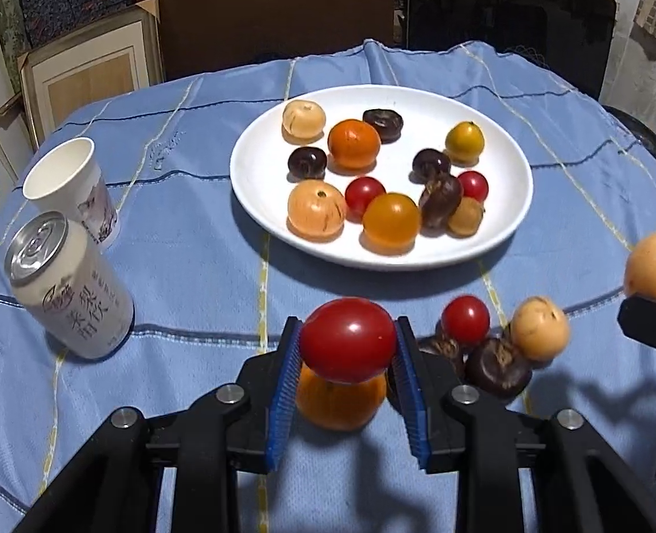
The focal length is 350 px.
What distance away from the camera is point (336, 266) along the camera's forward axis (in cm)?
24.7

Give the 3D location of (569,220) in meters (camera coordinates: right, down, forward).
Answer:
(0.220, -0.038, 0.266)

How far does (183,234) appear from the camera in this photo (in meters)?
0.271

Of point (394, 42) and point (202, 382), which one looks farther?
point (394, 42)

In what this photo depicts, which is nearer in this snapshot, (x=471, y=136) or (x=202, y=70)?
(x=471, y=136)

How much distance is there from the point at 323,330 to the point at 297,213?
0.141 meters

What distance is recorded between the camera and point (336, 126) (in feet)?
0.923

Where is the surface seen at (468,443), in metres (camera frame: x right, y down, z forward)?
(0.030, 0.039, 0.065)

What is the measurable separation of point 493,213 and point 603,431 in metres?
0.187

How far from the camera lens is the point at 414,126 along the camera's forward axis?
13.60 inches

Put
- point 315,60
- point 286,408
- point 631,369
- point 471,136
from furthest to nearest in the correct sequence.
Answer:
point 315,60 → point 471,136 → point 631,369 → point 286,408

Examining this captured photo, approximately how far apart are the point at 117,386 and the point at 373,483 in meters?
0.168

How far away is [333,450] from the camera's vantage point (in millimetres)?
172

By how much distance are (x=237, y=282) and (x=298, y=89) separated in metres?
0.310

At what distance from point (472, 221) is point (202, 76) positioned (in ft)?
1.557

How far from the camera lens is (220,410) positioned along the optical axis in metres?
0.075

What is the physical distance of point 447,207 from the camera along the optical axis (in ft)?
0.749

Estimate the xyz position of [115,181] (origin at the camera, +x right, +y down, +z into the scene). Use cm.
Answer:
(-23.2, -8.8, 32.5)

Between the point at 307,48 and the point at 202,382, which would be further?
the point at 307,48

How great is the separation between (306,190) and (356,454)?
171mm

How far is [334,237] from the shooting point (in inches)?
9.85

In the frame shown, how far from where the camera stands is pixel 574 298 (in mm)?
218

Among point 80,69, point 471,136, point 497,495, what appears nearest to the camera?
point 497,495
